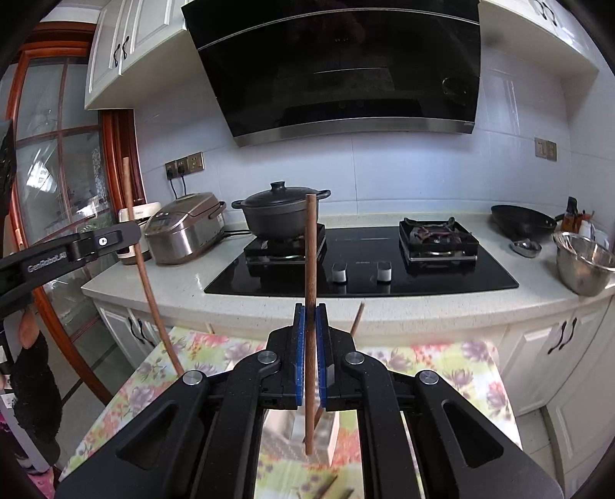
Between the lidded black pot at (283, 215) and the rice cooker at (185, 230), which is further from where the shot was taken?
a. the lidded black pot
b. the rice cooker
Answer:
b. the rice cooker
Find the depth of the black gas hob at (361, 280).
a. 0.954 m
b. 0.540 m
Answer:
b. 0.540 m
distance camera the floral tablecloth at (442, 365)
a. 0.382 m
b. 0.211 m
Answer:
a. 0.382 m
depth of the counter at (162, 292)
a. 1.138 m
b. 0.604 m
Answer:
b. 0.604 m
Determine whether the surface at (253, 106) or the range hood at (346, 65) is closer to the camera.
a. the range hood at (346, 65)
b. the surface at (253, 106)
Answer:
a. the range hood at (346, 65)
